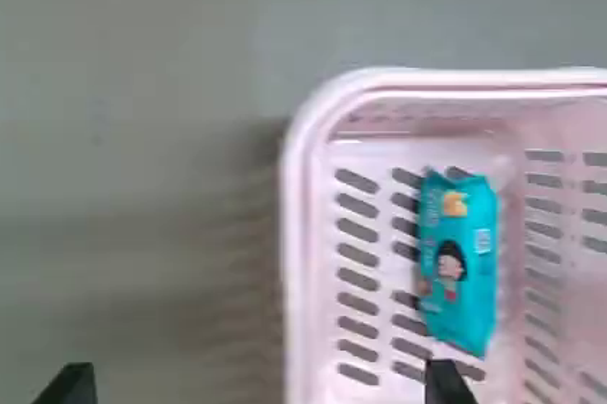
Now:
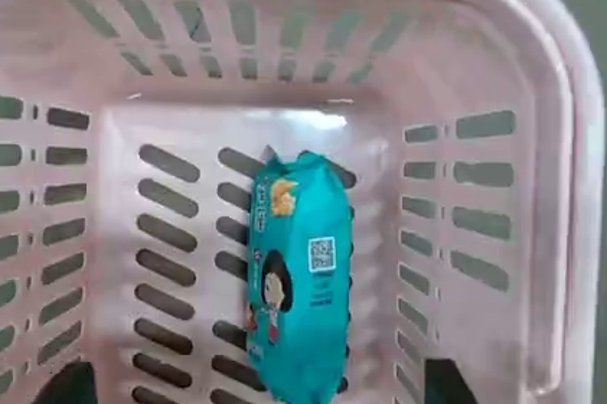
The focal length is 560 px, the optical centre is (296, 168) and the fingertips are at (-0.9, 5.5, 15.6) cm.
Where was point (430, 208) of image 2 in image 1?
[558, 207]
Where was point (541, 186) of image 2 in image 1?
out of view
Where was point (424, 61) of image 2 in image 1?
[563, 119]
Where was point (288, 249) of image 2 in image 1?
[463, 239]
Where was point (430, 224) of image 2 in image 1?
[558, 217]
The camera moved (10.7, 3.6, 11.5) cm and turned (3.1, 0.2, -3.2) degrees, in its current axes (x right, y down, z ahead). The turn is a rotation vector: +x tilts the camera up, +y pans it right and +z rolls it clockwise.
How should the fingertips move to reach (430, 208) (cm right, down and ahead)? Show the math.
Same point in image 1: (558, 207)
Lens distortion: small
Without the rotation = (558, 207) rotated by (-3.1, -0.2, 3.2) degrees = (554, 252)
Parallax in x = 554 - 430 = 124 px
Pixels from centre = 554 - 296 = 258 px
Depth = (focal length * move right - pixels from centre * move ahead) / parallax = (560 * 10.7 - 258 * 11.5) / 124 = (5992 - 2967) / 124 = 3025 / 124 = 24.4 cm
Right of the camera = (x - centre x) * depth / focal length = (430 - 296) * 24.4 / 560 = 5.8 cm
Down from the camera = (y - centre y) * depth / focal length = (208 - 168) * 24.4 / 560 = 1.7 cm
Offset = (right, down, depth) - fingertips = (5.8, 1.7, 24.4) - (-0.9, 5.5, 15.6) = (6.7, -3.8, 8.8) cm
Between the fingers? no
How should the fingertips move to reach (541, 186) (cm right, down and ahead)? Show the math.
Same point in image 1: out of view, so can't triangulate
Estimated depth: about 15.7 cm
Right of the camera = (x - centre x) * depth / focal length = (541 - 296) * 15.7 / 560 = 6.9 cm
Down from the camera = (y - centre y) * depth / focal length = (186 - 168) * 15.7 / 560 = 0.5 cm
Offset = (right, down, depth) - fingertips = (6.9, 0.5, 15.7) - (-0.9, 5.5, 15.6) = (7.8, -5.0, 0.1) cm
Between the fingers? no
